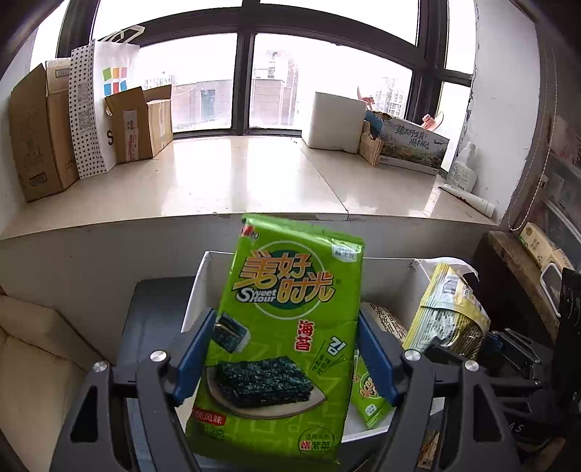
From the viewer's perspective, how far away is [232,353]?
0.302 feet

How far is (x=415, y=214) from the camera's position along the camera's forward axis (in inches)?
14.81

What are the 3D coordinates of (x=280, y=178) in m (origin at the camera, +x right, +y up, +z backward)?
(-0.011, 0.141, -0.416)

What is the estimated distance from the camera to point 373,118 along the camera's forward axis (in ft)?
1.780

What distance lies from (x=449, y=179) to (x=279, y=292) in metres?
0.766

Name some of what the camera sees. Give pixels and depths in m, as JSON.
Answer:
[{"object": "white box", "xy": [198, 291], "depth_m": 0.221}, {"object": "marble windowsill", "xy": [232, 174], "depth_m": 0.415}, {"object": "green seaweed snack bag", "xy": [287, 326], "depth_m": 0.099}]

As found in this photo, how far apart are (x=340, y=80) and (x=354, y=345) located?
0.895 meters

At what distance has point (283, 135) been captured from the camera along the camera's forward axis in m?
0.729

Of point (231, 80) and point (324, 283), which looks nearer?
point (324, 283)

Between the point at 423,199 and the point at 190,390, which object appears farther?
the point at 423,199

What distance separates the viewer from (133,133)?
430 millimetres

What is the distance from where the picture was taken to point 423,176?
605mm

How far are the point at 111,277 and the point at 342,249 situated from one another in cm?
43.3

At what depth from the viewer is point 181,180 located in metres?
0.384

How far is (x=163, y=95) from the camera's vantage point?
20.99 inches

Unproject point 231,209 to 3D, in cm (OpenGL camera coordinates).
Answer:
(-8.0, 6.1, -31.3)

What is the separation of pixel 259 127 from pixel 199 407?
836 millimetres

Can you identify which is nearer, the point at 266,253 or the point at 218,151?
the point at 266,253
